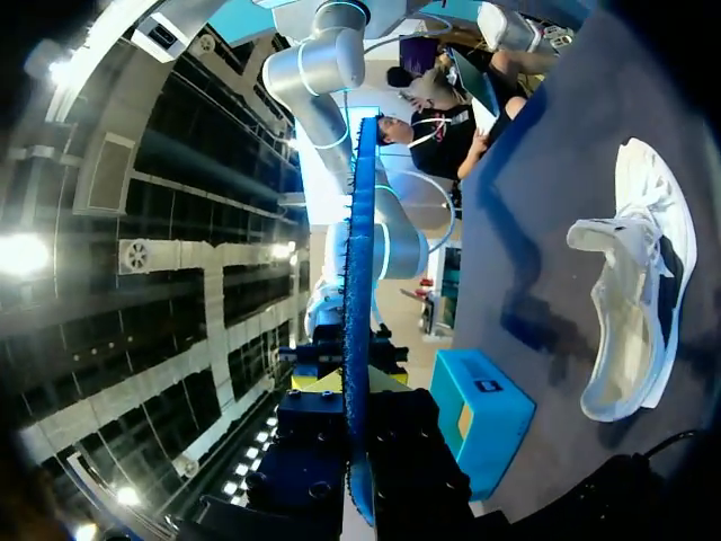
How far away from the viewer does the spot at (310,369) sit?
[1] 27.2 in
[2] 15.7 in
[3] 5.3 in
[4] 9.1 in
4
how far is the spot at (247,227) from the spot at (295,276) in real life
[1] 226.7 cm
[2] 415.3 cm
1
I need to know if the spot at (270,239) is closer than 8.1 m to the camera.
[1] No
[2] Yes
2
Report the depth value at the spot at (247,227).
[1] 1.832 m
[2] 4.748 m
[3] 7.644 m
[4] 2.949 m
2
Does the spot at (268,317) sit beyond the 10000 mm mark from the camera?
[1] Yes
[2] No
2
